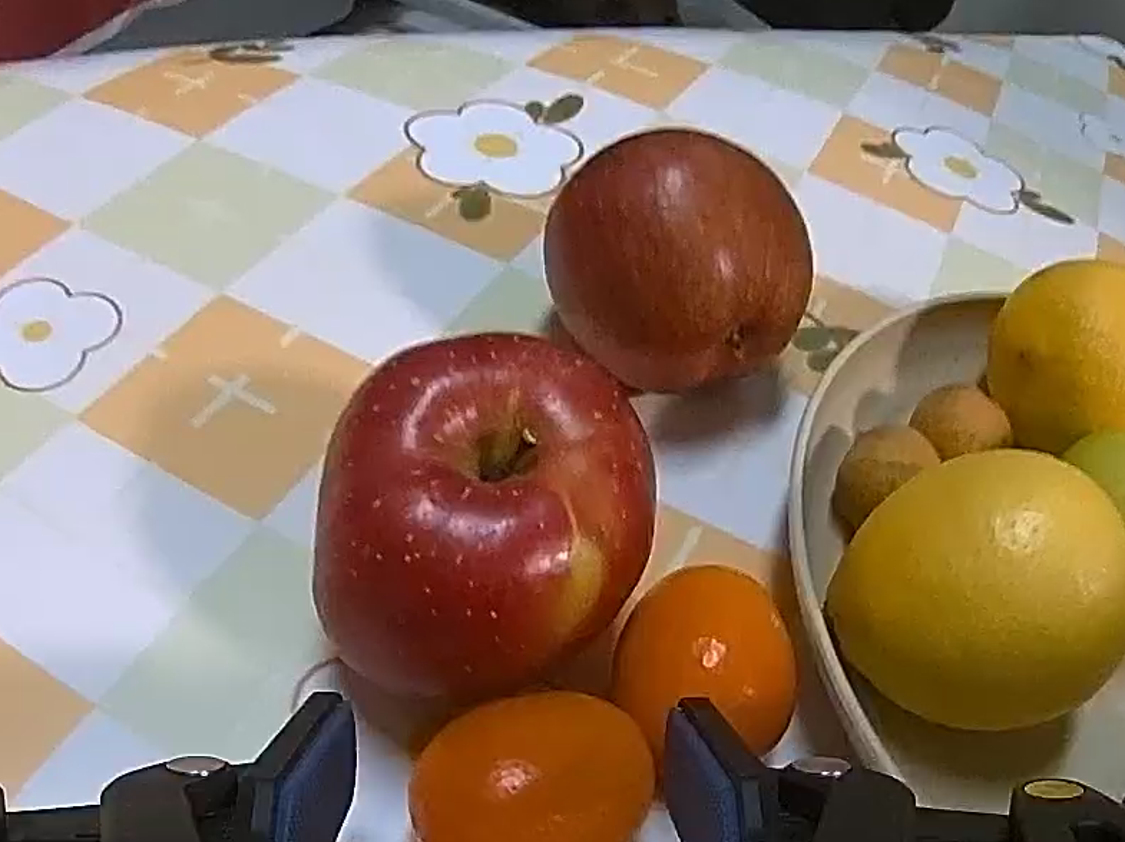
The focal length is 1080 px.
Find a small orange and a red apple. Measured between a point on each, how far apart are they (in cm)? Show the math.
Small orange: at (529, 795), depth ≈ 16.3 cm
Red apple: at (490, 464), depth ≈ 17.9 cm
Offset across the image ≈ 5.2 cm
Depth offset = 17.9 - 16.3 = 1.6 cm
Total distance = sqrt(offset across the image^2 + depth offset^2) = sqrt(5.2^2 + 1.6^2) = 5.4 cm
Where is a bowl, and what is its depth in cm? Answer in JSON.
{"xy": [1118, 736], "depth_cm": 21.3}
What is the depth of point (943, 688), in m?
0.18
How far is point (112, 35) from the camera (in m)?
0.90
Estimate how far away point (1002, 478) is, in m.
0.19
